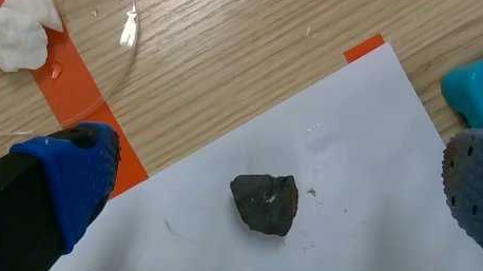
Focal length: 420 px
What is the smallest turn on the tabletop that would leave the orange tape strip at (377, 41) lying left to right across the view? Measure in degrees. 27 degrees
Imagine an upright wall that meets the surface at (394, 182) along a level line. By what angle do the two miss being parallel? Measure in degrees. 89 degrees
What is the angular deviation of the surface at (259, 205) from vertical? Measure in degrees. 74 degrees
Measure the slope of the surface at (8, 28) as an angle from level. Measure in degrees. 12 degrees
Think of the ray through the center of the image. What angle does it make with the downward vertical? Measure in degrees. 8 degrees
